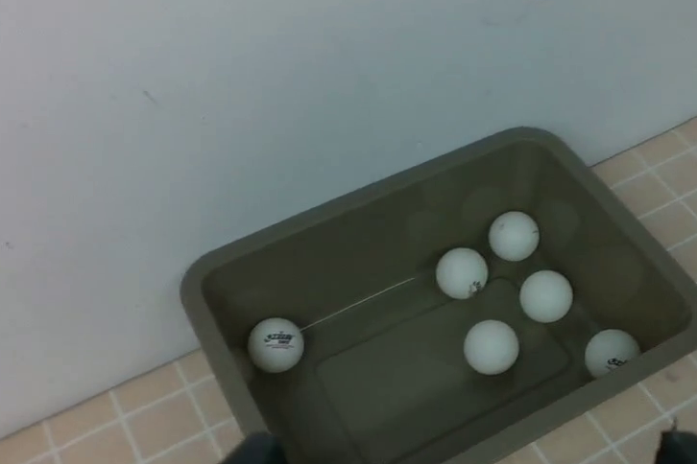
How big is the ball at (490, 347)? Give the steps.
Actual span ≈ 3.9 cm
Opposite edges: (485, 320), (496, 373)
Apparent span = sqrt((496 - 485)^2 + (373 - 320)^2) = 54 px
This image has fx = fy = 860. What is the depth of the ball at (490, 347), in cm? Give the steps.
Depth = focal length * actual span / apparent span = 860 * 3.9 / 54 = 62.1 cm
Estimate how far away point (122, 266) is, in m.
0.561
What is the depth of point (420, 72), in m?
0.579
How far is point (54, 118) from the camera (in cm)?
45.7
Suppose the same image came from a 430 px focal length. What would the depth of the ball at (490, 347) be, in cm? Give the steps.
Depth = focal length * actual span / apparent span = 430 * 3.9 / 54 = 31.1 cm
